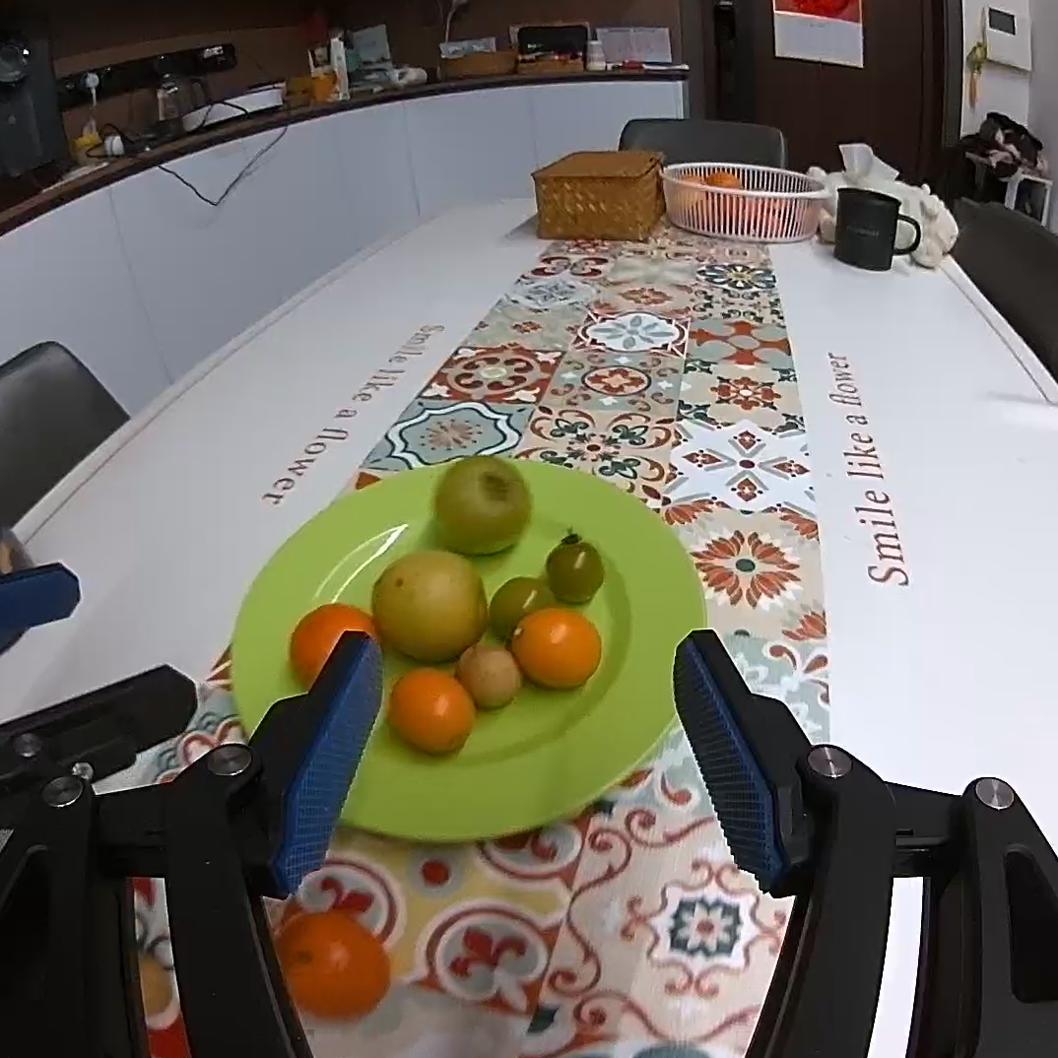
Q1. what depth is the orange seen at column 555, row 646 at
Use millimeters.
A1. 231 millimeters

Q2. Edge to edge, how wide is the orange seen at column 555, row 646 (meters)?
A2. 0.036 meters

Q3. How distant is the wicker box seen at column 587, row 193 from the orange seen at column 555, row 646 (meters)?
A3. 0.685 meters

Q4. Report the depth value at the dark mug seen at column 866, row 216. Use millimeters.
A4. 628 millimeters

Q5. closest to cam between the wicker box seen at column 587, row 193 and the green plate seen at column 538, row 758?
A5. the green plate

